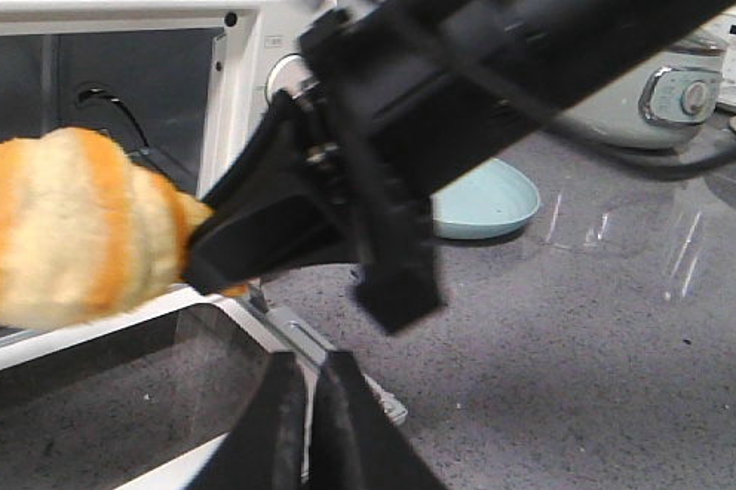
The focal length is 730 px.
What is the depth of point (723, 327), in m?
0.53
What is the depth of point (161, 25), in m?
0.35
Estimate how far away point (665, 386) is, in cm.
46.1
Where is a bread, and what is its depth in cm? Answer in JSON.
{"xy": [17, 226], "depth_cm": 23.3}
